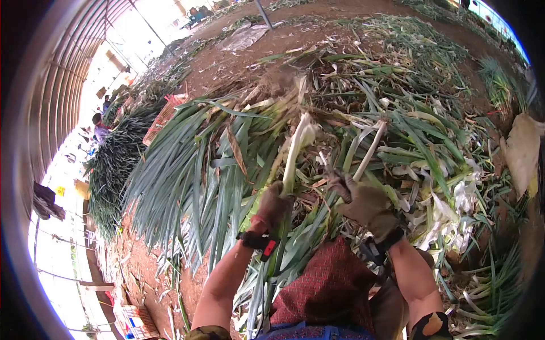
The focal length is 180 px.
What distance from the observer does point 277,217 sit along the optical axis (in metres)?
0.403

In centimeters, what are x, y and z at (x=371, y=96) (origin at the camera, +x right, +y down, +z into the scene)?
(53.3, -48.6, 91.0)

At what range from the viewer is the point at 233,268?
1.038 ft

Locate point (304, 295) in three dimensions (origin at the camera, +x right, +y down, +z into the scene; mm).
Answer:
(45, 273, 326)

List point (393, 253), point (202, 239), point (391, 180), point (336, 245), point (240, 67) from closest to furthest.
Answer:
point (393, 253), point (336, 245), point (391, 180), point (202, 239), point (240, 67)

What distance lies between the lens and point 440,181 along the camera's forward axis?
368 millimetres

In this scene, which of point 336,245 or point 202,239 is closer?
point 336,245

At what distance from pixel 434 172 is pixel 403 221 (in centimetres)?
18.8

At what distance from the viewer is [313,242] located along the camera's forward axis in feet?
1.600

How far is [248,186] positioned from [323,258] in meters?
0.374

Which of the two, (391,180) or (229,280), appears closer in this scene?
(229,280)

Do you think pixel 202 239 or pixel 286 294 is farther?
pixel 202 239

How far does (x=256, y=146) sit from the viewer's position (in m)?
0.666

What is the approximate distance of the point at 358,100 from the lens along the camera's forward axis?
0.983 meters

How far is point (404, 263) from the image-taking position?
258 millimetres

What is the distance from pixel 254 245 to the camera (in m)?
0.367

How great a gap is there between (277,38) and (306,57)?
0.774m

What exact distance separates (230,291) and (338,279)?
0.772ft

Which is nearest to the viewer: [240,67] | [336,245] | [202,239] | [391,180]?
[336,245]

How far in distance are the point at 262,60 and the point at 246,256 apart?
191.3 centimetres

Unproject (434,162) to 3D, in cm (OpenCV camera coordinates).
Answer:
(45.0, -3.7, 38.4)

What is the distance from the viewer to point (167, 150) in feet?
2.163

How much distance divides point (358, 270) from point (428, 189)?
0.348 metres
